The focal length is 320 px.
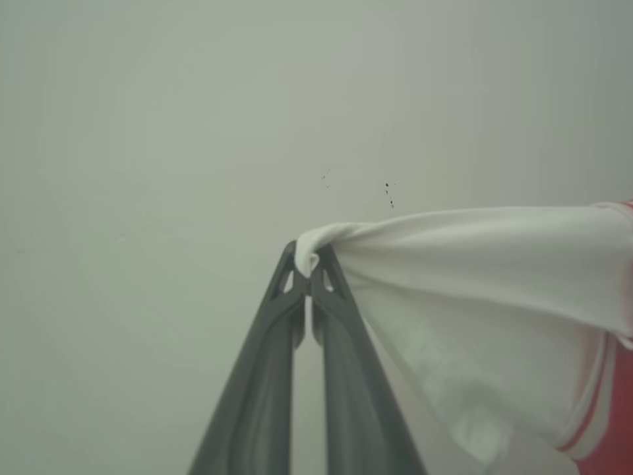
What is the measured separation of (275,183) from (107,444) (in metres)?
0.417

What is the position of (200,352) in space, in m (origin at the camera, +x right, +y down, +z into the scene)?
(-0.156, 0.154, 0.433)

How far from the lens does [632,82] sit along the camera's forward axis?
0.468 meters

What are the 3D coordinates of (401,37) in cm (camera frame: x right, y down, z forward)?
(12.7, -29.8, 46.6)

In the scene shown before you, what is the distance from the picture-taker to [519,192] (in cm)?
45.5

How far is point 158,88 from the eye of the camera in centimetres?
45.2

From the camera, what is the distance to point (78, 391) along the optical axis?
42.9 centimetres

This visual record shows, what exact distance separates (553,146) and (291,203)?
394mm

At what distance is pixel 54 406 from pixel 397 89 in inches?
25.60

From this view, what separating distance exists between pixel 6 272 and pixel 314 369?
449mm

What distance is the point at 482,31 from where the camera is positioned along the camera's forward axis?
1.539 feet

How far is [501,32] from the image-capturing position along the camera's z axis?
46.9cm

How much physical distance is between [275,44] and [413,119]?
0.749 ft

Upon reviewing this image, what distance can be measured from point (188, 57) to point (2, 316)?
1.468ft

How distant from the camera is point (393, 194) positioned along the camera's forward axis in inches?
17.83

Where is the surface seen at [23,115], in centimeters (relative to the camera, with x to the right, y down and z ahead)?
(-41.8, -17.3, 43.8)

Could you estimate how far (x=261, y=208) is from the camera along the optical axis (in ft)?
1.465

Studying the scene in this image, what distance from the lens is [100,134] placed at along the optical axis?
0.447 meters
